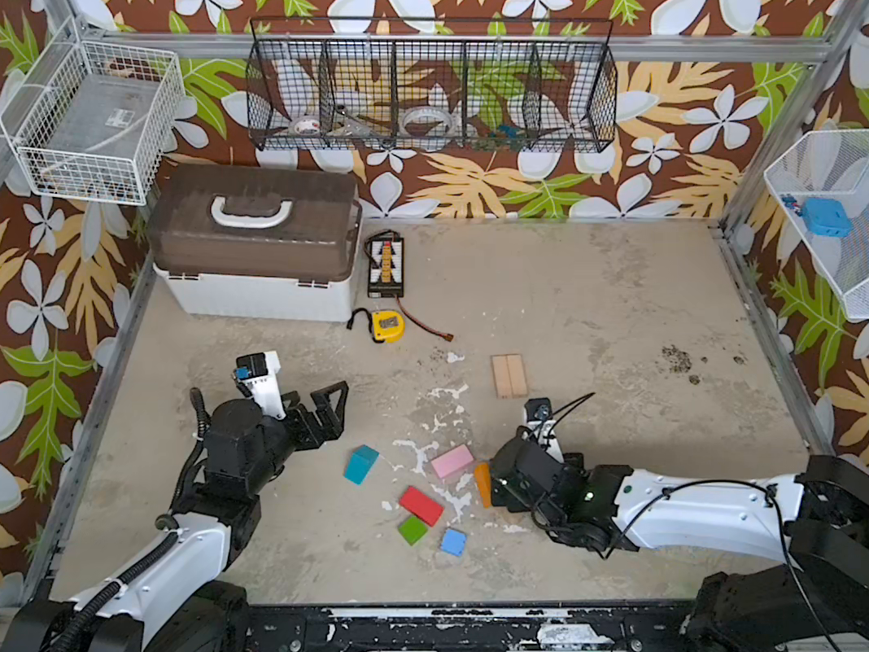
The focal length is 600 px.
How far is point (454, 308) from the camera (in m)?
1.090
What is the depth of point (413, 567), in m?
0.823
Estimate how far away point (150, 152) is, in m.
0.848
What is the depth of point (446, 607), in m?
0.795
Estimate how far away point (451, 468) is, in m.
0.897
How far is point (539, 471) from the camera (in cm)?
67.2
